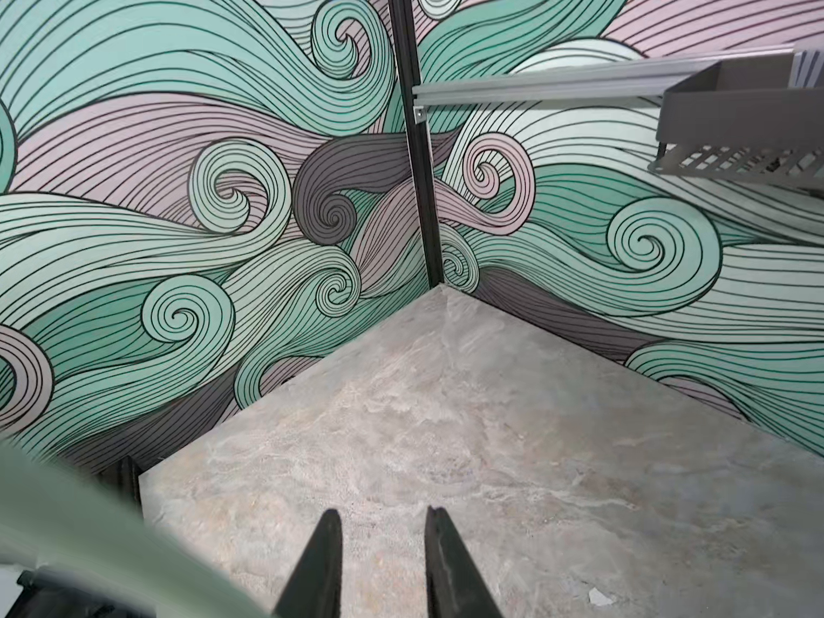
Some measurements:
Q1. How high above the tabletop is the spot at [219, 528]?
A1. approximately 0.0 centimetres

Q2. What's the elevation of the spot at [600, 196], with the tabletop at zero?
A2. approximately 23.7 centimetres

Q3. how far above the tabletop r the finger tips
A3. approximately 37.0 centimetres

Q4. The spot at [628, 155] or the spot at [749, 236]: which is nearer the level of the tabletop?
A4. the spot at [749, 236]

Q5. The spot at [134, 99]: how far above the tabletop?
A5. approximately 48.2 centimetres

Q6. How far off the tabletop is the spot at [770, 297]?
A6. approximately 15.4 centimetres

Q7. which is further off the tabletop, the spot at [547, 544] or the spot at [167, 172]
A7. the spot at [167, 172]

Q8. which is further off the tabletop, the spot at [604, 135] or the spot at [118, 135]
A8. the spot at [118, 135]

